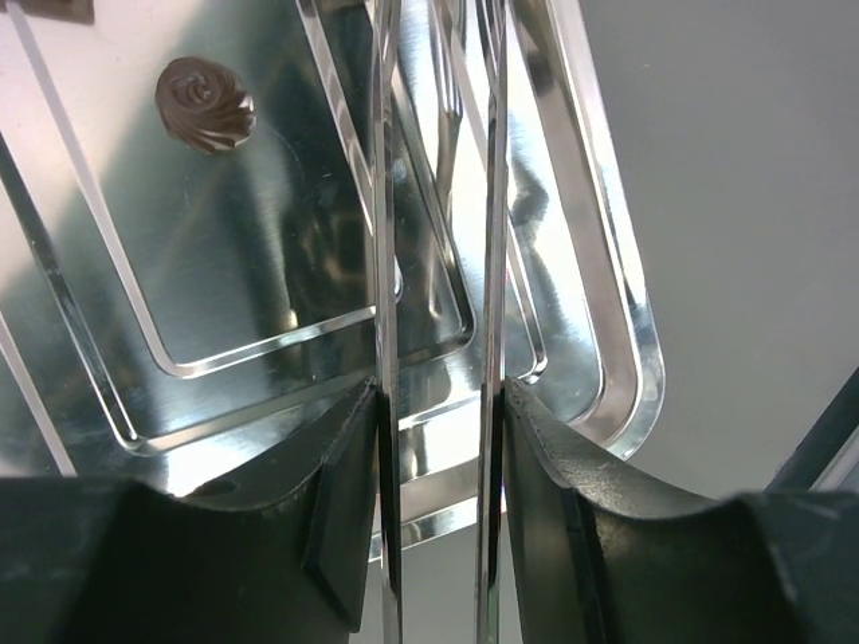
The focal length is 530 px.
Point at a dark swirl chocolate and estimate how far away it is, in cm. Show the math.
Position in the image: (204, 103)
Opposite edges: (186, 142), (224, 66)
Size in pixels = √((224 − 186)² + (142 − 66)²) = 85 px
True size ≈ 2.7 cm
Depth = focal length × true size ÷ size in pixels = 530 × 2.7 ÷ 85 = 16.8 cm
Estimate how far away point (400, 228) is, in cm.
18.6
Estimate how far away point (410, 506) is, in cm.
19.8
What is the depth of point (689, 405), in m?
0.214
